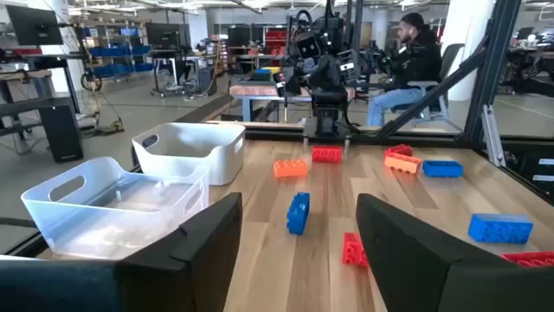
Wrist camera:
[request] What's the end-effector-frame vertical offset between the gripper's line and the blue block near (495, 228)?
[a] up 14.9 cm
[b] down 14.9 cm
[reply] b
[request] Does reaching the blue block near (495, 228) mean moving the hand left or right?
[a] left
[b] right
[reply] b
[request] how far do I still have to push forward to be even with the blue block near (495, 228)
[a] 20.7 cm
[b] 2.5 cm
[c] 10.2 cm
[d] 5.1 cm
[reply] a
